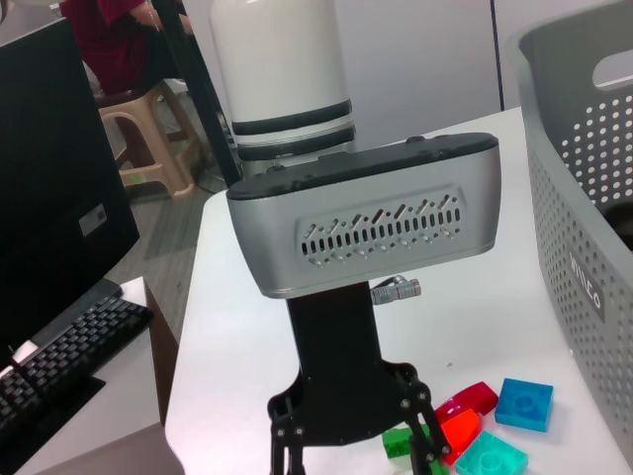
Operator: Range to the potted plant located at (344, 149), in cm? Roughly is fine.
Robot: I don't see any potted plant in this image.
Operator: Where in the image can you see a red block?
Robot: (471, 401)
